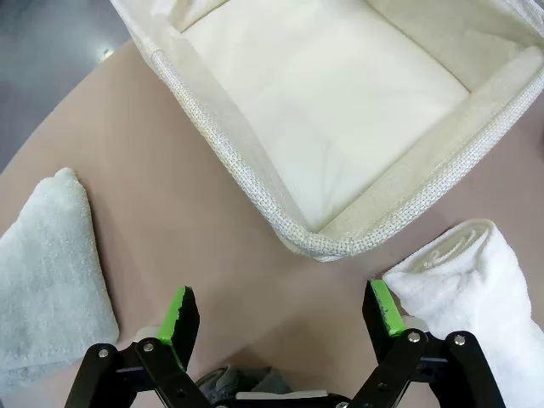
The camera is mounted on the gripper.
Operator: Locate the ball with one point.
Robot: Ball not visible
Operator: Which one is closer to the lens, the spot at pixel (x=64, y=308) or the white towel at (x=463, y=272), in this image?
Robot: The white towel at (x=463, y=272)
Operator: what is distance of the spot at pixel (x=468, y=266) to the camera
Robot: 15.9 centimetres
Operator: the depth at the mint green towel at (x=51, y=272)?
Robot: 20.5 centimetres
